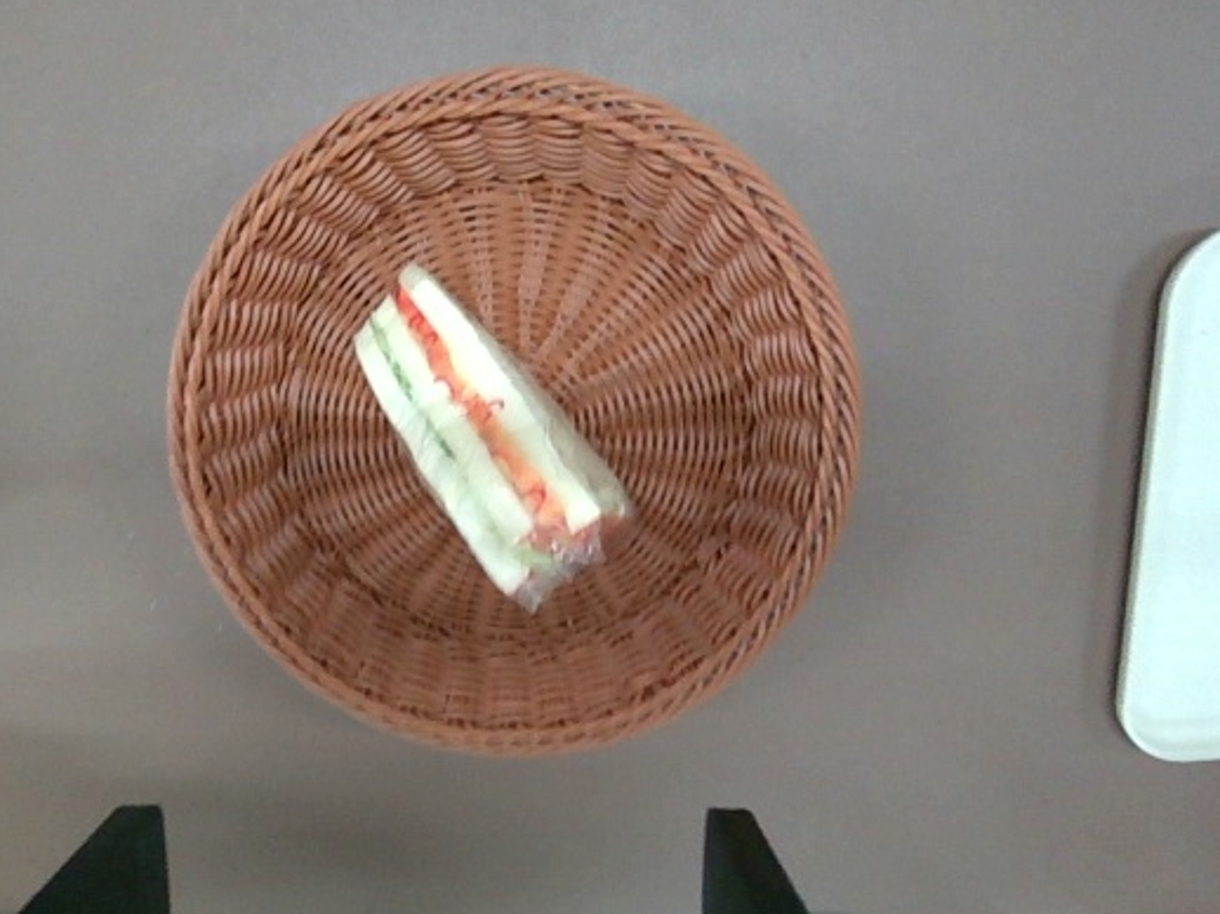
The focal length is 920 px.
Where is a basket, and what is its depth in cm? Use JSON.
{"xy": [740, 307], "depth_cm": 39.9}
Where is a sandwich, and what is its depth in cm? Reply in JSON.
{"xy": [488, 436], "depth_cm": 34.1}
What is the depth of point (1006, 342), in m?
0.421
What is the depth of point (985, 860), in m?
0.502
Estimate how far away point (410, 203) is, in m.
0.400
